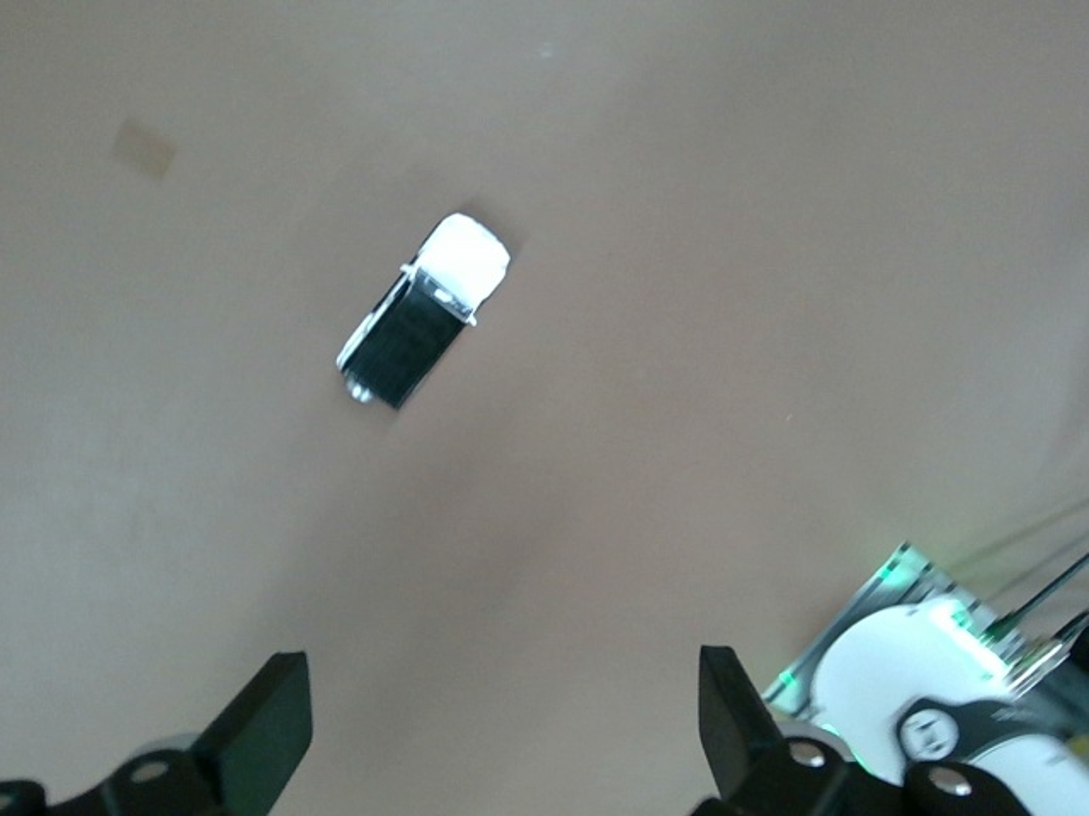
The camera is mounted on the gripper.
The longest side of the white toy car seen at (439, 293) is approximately 0.137 m.
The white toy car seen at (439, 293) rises 0.042 m from the floor.
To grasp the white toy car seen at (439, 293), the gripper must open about 0.049 m.
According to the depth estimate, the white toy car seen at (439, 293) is 0.403 m from the camera.
